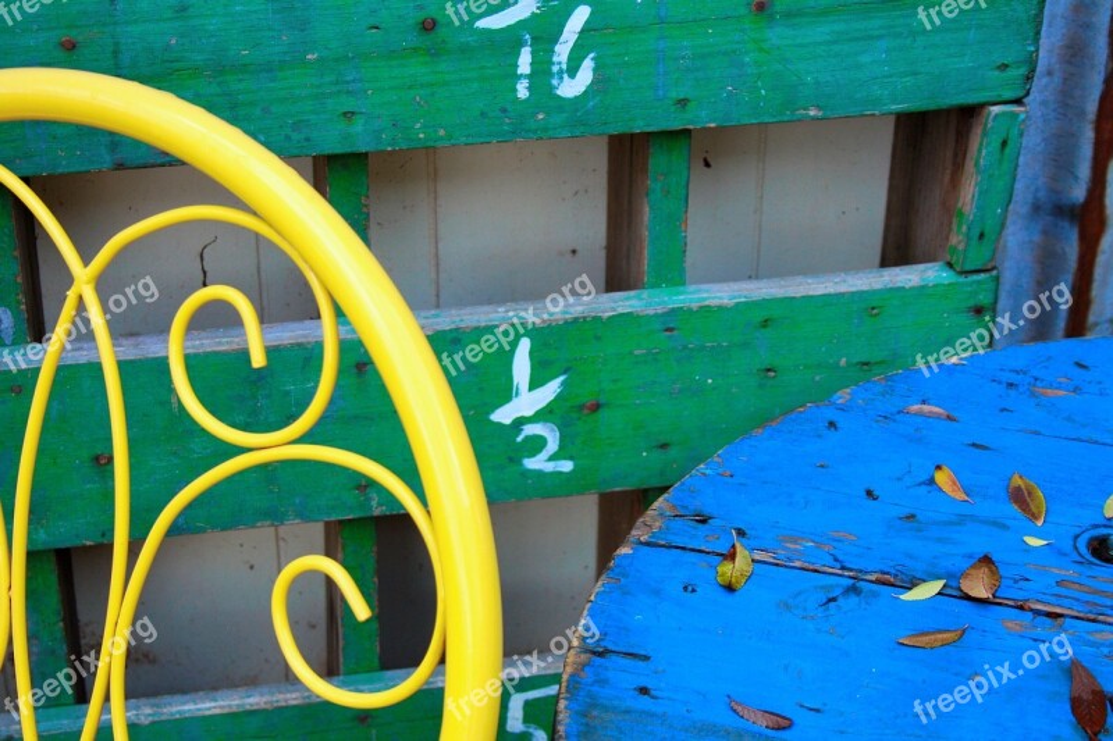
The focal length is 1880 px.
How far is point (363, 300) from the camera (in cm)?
87.5
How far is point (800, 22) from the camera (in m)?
1.496
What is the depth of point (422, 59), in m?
1.442
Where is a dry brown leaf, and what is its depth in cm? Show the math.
Pixel: (1087, 699)
Edges: (1076, 659), (1097, 737)
Apparent size = √((1097 − 1076)² + (737 − 659)²) = 81 px
Real size ≈ 4.5 cm
Depth = focal length × real size ÷ apparent size = 1880 × 4.5 ÷ 81 = 104.4 cm
